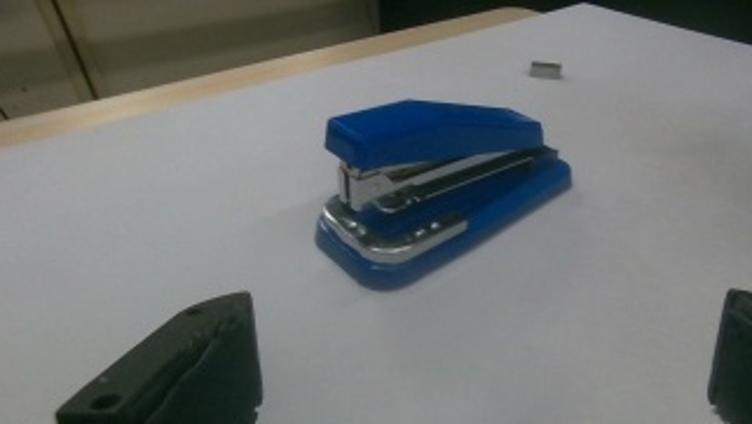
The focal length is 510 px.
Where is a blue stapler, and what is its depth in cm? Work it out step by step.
Location: (450, 169)
Edge pixels: (317, 233), (515, 114)
Apparent size = sqrt((515 - 317)^2 + (233 - 114)^2) = 231 px
True size ≈ 10.8 cm
Depth = focal length * true size / apparent size = 510 * 10.8 / 231 = 23.8 cm
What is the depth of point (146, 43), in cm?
126.5
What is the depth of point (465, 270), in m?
0.22
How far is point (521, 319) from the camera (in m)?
0.20
